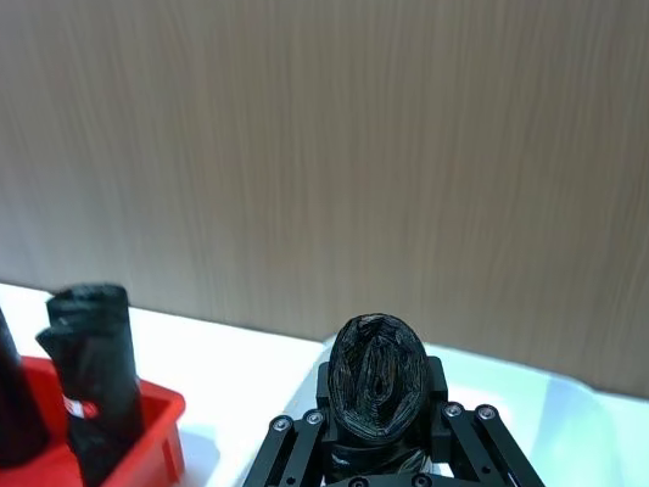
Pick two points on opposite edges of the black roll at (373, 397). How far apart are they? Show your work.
True span ≈ 2.8 cm
Opposite edges: (329, 397), (426, 397)
Span in the image = 426 − 329 = 97 px
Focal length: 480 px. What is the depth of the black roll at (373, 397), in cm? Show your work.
Distance = focal length × true span ÷ span in the image = 480 × 2.8 ÷ 97 = 13.9 cm
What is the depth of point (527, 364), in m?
0.470
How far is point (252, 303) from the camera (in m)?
0.523
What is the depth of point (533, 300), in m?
0.436
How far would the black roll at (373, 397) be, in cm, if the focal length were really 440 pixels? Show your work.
Distance = focal length × true span ÷ span in the image = 440 × 2.8 ÷ 97 = 12.7 cm
